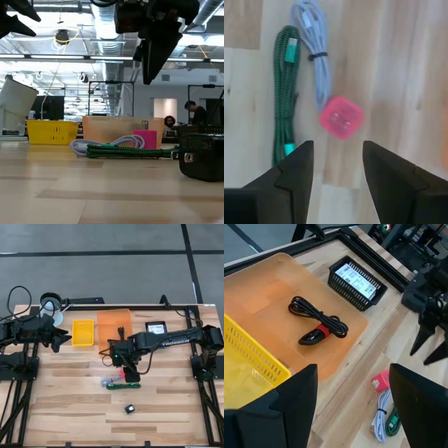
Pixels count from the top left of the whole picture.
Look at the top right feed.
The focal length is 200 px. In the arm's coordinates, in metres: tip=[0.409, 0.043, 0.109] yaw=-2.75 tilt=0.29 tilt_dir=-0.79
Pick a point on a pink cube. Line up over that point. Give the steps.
Pink cube: at (340, 117)
Going straight down, the gripper lands at: (341, 125)
Gap right in the image ≈ -0.001 m
Gap up in the image ≈ 0.008 m
Image right, in the arm's axes = (cos(yaw), sin(yaw)) = (cos(-2.75), sin(-2.75)) = (-0.924, -0.382)
Image up, in the arm's axes = (-sin(yaw), cos(yaw)) = (0.382, -0.924)
Move = gap right × image right + gap up × image up = -0.001 × (-0.924, -0.382) + 0.008 × (0.382, -0.924) = (0.004, -0.007) m
Goal = tip + move = (0.409, 0.043) + (0.004, -0.007) = (0.413, 0.036) m
Distance to move = √(0.004² + (-0.007)²) = 0.008 m
Lined up to begin with (within 0.02 m)? 0.008 < 0.02, so yes
